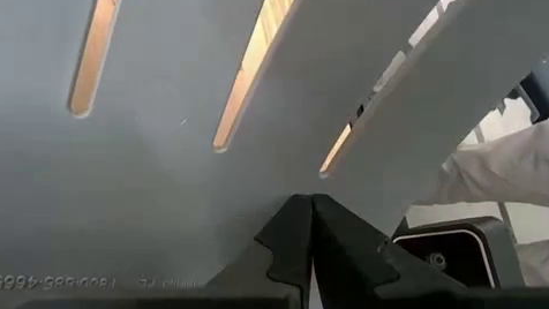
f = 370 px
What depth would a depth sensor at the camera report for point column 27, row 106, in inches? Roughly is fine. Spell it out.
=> Four inches
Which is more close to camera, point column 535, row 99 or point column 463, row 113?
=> Point column 463, row 113
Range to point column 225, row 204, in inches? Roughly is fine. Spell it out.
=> Five inches
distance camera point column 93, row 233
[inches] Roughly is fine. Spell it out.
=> Four inches
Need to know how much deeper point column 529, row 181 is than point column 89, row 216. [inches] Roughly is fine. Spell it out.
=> Twenty-four inches
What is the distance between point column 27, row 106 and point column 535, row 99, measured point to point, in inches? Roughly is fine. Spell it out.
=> Fifty-five inches
